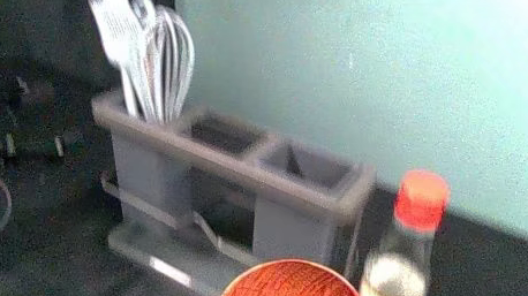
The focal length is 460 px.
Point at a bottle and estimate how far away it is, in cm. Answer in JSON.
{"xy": [397, 275], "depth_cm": 31.5}
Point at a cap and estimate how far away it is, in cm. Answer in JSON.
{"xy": [422, 198], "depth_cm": 28.4}
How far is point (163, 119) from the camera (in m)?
0.38
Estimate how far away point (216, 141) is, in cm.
38.5
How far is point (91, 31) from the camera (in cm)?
94.8
